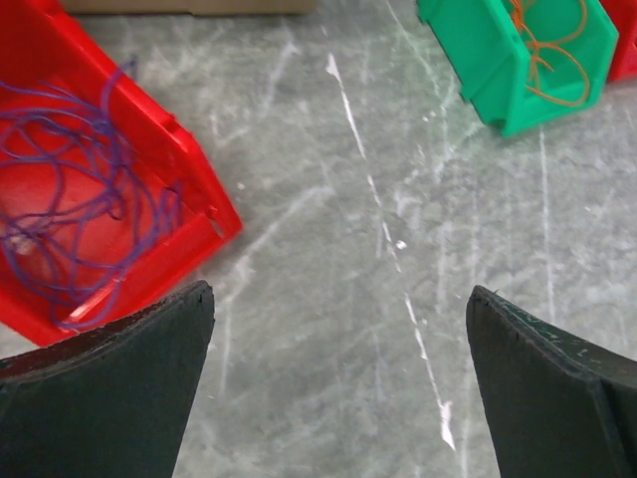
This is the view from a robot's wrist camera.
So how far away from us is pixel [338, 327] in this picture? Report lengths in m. The depth of pixel [338, 327] is 0.302 m.
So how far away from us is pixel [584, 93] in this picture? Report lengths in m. The depth of pixel [584, 93] is 0.371 m.
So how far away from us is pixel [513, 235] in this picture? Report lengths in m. The depth of pixel [513, 235] is 0.359 m.
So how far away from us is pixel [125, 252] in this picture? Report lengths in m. The depth of pixel [125, 252] is 0.284 m.
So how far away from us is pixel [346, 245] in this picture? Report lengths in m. The depth of pixel [346, 245] is 0.322 m.
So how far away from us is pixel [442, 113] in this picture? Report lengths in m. The depth of pixel [442, 113] is 0.381 m.
